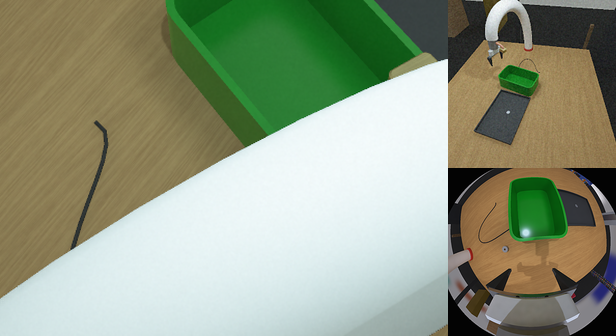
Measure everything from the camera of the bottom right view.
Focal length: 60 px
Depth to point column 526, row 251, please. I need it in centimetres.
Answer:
23.6
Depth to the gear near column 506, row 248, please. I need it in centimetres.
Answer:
21.5
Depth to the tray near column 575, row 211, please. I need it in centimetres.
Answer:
18.4
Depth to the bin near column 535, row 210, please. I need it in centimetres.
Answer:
19.1
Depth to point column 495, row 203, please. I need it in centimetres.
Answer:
16.9
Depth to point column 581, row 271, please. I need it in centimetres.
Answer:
27.7
